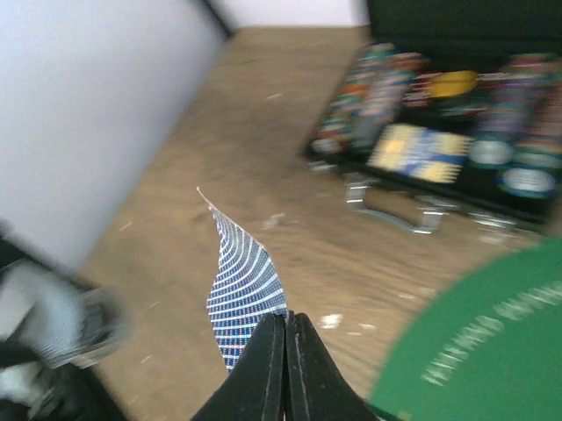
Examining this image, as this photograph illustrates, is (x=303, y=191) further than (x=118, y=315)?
Yes

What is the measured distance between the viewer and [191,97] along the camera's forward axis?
0.80 metres

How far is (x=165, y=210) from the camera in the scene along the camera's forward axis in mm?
615

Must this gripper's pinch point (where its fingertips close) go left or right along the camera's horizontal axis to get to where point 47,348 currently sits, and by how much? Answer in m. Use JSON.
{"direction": "left", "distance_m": 0.132}

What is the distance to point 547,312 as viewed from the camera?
1.004ft

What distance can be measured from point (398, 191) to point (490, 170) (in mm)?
98

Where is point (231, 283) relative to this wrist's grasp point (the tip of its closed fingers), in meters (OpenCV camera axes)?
(-0.020, -0.006, 0.036)

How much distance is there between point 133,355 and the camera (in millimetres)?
512

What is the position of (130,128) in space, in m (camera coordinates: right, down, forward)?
(-0.316, -0.174, 0.724)

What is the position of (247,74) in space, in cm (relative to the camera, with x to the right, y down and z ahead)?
(-6.3, -26.7, 67.2)

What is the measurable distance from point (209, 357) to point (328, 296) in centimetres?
18.1

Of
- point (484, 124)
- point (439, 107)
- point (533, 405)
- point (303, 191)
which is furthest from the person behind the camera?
point (303, 191)

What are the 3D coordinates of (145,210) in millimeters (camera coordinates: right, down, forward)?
(-252, 1, 643)

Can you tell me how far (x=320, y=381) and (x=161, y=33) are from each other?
0.80 m

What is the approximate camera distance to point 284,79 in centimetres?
61.4

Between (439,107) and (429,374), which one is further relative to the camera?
(439,107)

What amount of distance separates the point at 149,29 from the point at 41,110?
26.1 centimetres

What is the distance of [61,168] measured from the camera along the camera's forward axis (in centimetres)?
64.9

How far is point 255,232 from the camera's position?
50.1 centimetres

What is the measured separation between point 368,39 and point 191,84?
0.44 metres

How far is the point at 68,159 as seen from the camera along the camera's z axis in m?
0.65

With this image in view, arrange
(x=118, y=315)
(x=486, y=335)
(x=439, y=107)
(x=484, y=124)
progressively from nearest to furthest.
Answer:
(x=118, y=315) → (x=486, y=335) → (x=484, y=124) → (x=439, y=107)

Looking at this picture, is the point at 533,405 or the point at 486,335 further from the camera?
the point at 486,335

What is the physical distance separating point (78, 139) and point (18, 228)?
0.20 m

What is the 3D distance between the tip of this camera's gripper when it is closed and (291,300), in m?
0.34

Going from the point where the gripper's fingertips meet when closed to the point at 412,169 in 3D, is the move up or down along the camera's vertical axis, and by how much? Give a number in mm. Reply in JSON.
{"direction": "up", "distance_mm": 82}

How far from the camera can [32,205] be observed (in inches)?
24.97
